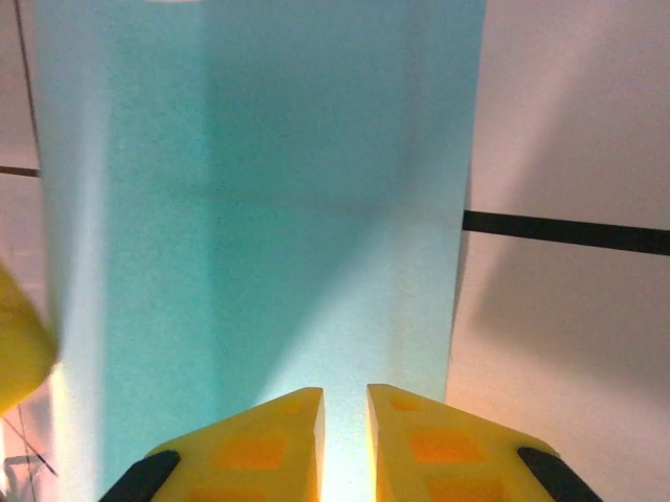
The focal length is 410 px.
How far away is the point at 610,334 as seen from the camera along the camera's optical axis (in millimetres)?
71

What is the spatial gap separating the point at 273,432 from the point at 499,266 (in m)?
0.05

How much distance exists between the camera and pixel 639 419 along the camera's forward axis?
7.0 centimetres

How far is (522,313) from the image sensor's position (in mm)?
79

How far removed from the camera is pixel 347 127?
9.4cm

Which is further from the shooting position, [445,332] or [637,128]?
[445,332]

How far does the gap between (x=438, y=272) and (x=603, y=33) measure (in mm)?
49

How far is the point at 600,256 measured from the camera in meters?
0.07

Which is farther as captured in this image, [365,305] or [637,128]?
[365,305]

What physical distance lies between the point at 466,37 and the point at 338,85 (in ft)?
0.10

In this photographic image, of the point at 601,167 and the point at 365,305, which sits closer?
the point at 601,167

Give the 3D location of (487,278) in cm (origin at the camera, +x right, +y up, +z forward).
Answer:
(3.0, -0.5, 8.2)

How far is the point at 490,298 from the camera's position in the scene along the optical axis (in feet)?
0.27

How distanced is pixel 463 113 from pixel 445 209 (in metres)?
0.02

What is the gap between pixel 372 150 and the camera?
0.301 ft

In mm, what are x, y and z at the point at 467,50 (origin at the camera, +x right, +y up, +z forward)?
(25, 38, 76)

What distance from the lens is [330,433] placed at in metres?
0.12
